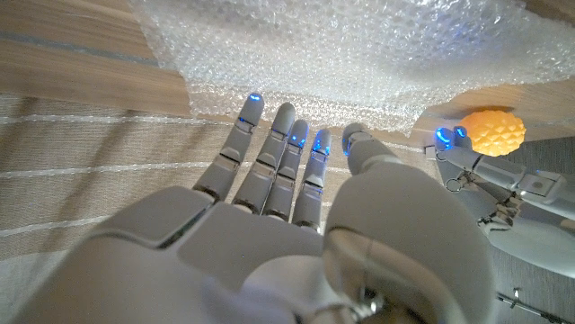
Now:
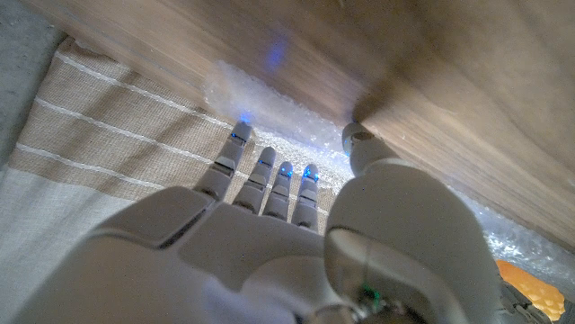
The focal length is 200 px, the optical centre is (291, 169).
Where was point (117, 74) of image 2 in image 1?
[6, 109]
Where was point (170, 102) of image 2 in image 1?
[89, 117]
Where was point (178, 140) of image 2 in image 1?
[118, 156]
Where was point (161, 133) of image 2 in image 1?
[94, 157]
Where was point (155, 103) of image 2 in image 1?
[72, 125]
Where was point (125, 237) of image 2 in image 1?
on the gripper
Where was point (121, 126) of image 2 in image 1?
[39, 166]
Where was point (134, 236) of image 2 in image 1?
on the gripper
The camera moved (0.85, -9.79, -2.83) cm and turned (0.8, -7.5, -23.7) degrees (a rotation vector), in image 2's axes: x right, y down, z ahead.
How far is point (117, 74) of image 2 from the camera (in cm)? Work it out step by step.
Same point in image 1: (6, 109)
Lens distortion: small, but non-square pixels can throw off triangulation
Depth ≈ 50.6 cm
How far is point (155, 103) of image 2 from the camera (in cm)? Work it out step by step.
Same point in image 1: (72, 125)
Lens distortion: small, but non-square pixels can throw off triangulation
Depth ≈ 52.8 cm
